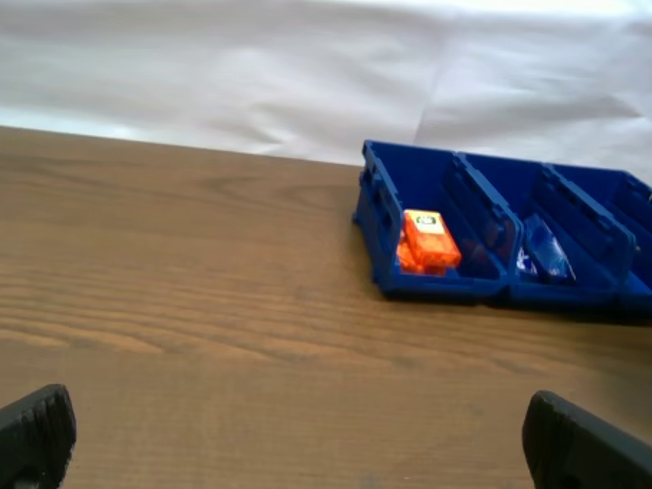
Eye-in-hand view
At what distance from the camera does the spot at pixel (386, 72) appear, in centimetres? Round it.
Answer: 58
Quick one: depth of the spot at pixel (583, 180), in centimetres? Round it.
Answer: 54
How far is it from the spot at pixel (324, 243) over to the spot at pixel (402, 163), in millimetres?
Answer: 126
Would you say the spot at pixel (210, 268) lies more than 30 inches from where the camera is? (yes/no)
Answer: no
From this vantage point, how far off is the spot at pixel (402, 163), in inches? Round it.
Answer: 20
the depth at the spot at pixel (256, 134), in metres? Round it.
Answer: 0.61
